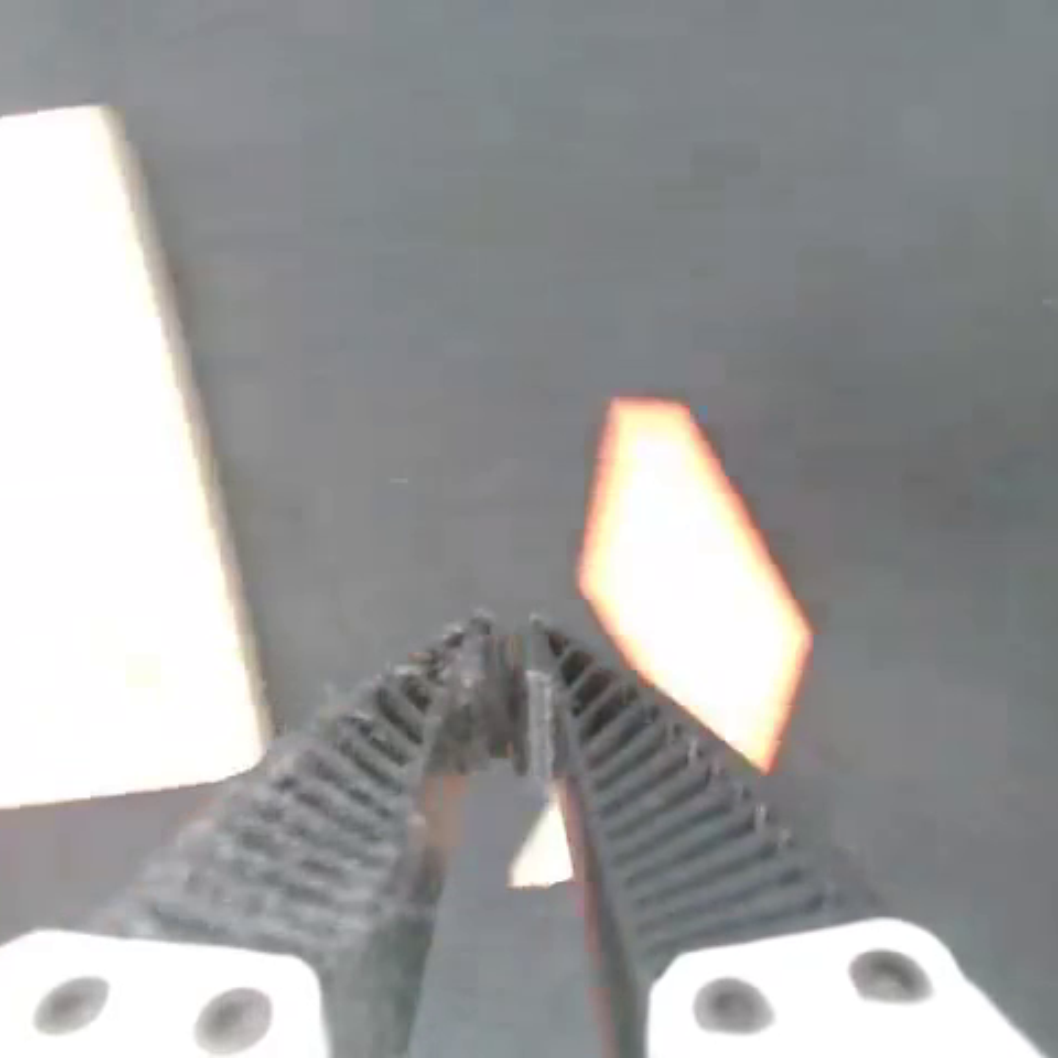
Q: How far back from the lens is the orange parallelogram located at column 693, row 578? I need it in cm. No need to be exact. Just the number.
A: 19
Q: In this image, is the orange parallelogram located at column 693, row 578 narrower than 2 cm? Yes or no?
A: no
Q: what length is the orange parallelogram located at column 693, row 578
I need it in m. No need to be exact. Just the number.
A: 0.07
